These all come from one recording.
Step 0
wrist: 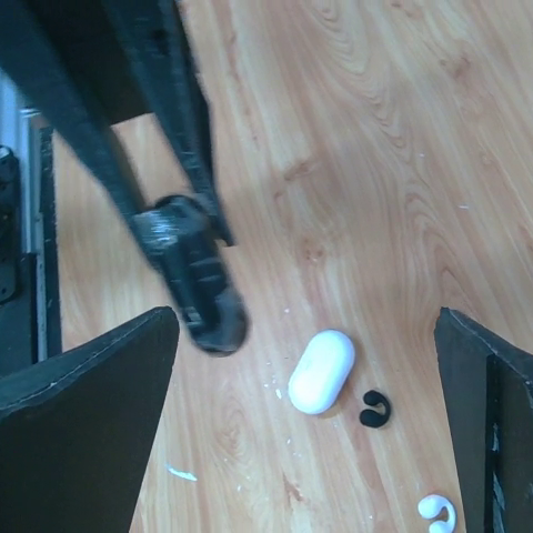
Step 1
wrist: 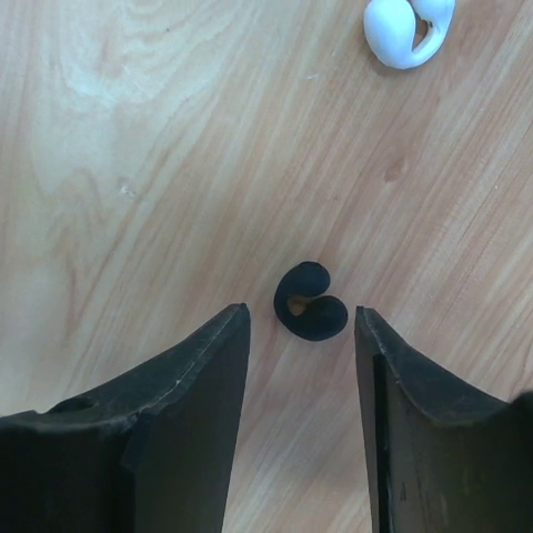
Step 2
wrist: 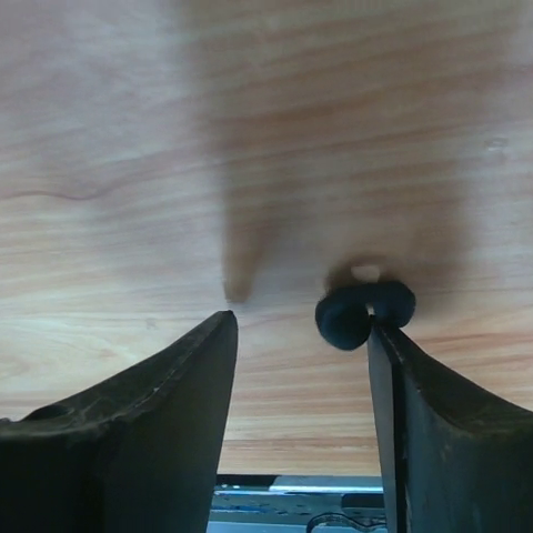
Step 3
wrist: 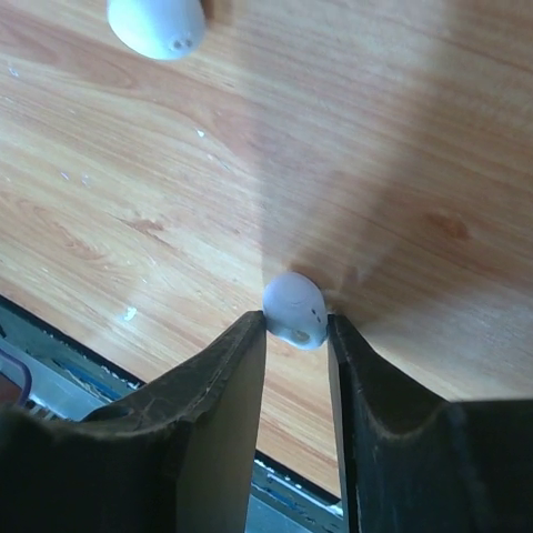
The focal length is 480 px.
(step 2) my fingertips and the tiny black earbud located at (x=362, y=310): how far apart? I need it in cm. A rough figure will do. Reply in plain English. The straight-line distance between the gripper tips and the tiny black earbud located at (x=362, y=310) is 2cm.
